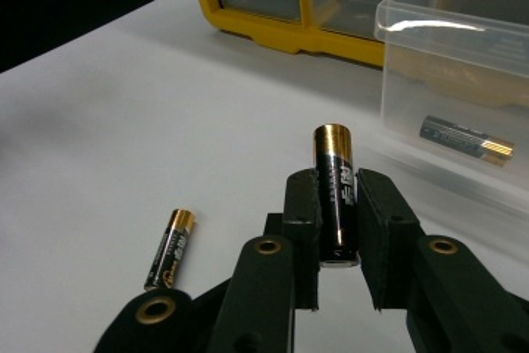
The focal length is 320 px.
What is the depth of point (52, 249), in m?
0.203
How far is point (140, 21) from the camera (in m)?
0.422
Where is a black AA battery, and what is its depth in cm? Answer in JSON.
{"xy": [162, 274], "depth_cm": 17.3}
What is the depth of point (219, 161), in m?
0.235
